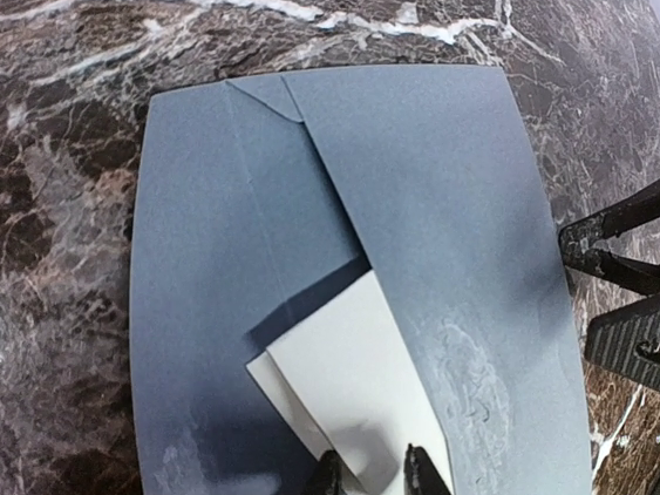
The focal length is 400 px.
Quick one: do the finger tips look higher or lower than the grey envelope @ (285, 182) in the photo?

lower

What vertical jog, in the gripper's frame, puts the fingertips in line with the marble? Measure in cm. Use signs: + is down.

-12.5

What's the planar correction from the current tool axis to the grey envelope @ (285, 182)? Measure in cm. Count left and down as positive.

2.2, -6.4

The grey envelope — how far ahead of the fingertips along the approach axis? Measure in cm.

3.1

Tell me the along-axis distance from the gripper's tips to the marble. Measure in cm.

16.2

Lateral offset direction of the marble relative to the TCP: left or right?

right

